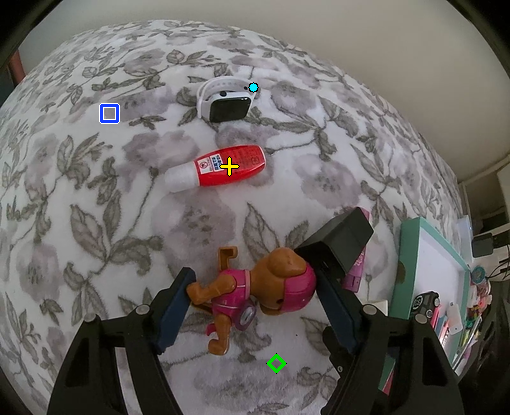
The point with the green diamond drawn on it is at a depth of 124 mm.
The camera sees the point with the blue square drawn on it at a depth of 137 mm.
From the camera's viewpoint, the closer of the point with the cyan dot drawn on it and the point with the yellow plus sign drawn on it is the point with the yellow plus sign drawn on it.
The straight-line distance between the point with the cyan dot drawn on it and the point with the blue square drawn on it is 149 mm.
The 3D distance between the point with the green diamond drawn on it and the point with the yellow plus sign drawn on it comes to 156 mm.
